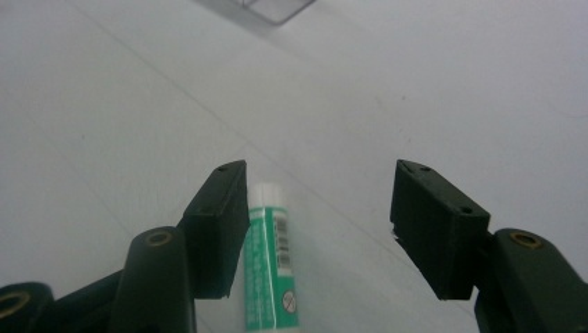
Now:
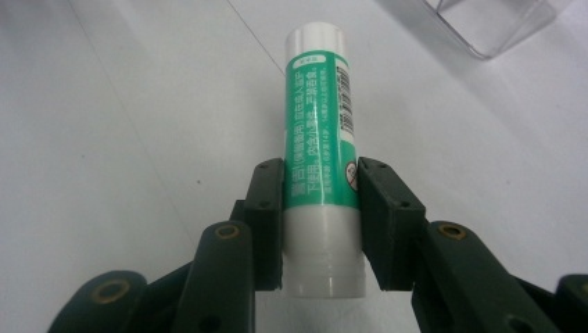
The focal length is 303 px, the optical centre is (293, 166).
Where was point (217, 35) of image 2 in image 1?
[94, 48]
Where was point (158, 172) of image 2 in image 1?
[51, 140]
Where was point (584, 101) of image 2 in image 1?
[341, 36]
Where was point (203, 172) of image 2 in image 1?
[87, 131]
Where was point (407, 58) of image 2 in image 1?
[229, 35]
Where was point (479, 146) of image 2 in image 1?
[281, 72]
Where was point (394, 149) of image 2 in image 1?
[225, 86]
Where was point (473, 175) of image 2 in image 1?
[279, 88]
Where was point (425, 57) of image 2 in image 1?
[241, 32]
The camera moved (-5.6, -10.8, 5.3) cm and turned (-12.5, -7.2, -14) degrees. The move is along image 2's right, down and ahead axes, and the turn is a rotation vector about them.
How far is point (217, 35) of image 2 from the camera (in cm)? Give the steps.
Match in image 1: (94, 48)
Lens distortion: small
Corrected for the turn = (94, 48) rotated by (12.5, 7.2, 14) degrees = (166, -70)
Shift in y = -70 − 35 = -105 px
Pixels from centre = -70 − 166 = -236 px
Depth = (focal length × move down − pixels from centre × move ahead) / shift = (303 × (-10.8) − (-236) × 5.3) / (-105) = (-3272.4 − (-1250.8)) / (-105) = -2021.6 / (-105) = 19.3 cm
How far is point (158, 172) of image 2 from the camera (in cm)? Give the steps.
Match in image 1: (51, 140)
Lens distortion: small
Corrected for the turn = (51, 140) rotated by (12.5, 7.2, 14) degrees = (116, 24)
Shift in y = 24 − 172 = -148 px
Pixels from centre = 24 − 166 = -142 px
Depth = (focal length × move down − pixels from centre × move ahead) / shift = (303 × (-10.8) − (-142) × 5.3) / (-148) = (-3272.4 − (-752.6)) / (-148) = -2519.8 / (-148) = 17.0 cm
